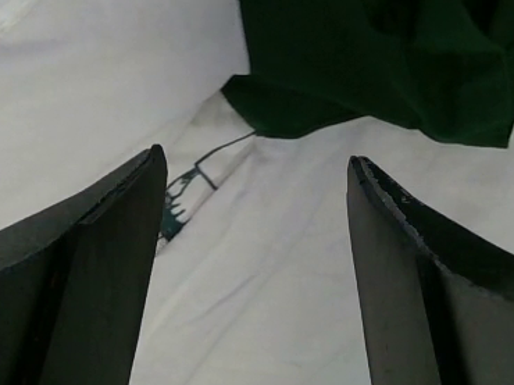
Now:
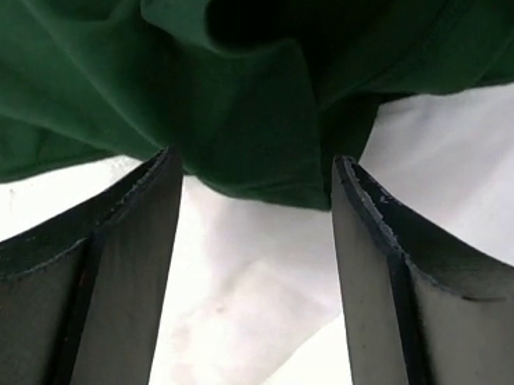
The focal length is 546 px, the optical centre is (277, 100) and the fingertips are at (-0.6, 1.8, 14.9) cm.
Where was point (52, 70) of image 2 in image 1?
[342, 60]
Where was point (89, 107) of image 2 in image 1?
[368, 86]
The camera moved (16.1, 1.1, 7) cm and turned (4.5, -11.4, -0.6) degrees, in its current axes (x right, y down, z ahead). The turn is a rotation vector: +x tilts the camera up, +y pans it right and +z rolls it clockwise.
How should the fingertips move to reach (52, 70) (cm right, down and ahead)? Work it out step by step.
Match in image 1: (342, 60)
Lens distortion: small
Without the rotation = (342, 60) rotated by (-4.5, 11.4, 0.6) degrees = (456, 104)
Disparity in x = 456 - 52 = 404 px
Pixels from centre = 456 - 277 = 179 px
Depth = (focal length * move right - pixels from centre * move ahead) / disparity = (546 * 16.1 - 179 * 7) / 404 = (8790.6 - 1253) / 404 = 7537.6 / 404 = 18.7 cm
Right of the camera = (x - centre x) * depth / focal length = (52 - 277) * 18.7 / 546 = -7.7 cm
Down from the camera = (y - centre y) * depth / focal length = (70 - 100) * 18.7 / 546 = -1.0 cm
From the fingertips = (right, down, depth) - fingertips = (-7.7, -1.0, 18.7) - (-0.6, 1.8, 14.9) = (-7.1, -2.8, 3.8) cm
If I closed now, would that point be between the fingertips? no
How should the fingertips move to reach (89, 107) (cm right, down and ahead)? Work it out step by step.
Match in image 1: (368, 86)
Lens distortion: small
Without the rotation = (368, 86) rotated by (-4.5, 11.4, 0.6) degrees = (485, 131)
Disparity in x = 485 - 89 = 396 px
Pixels from centre = 485 - 277 = 208 px
Depth = (focal length * move right - pixels from centre * move ahead) / disparity = (546 * 16.1 - 208 * 7) / 396 = (8790.6 - 1456) / 396 = 7334.6 / 396 = 18.5 cm
Right of the camera = (x - centre x) * depth / focal length = (89 - 277) * 18.5 / 546 = -6.4 cm
Down from the camera = (y - centre y) * depth / focal length = (107 - 100) * 18.5 / 546 = 0.2 cm
From the fingertips = (right, down, depth) - fingertips = (-6.4, 0.2, 18.5) - (-0.6, 1.8, 14.9) = (-5.8, -1.6, 3.6) cm
If I closed now, would that point be between the fingertips? no
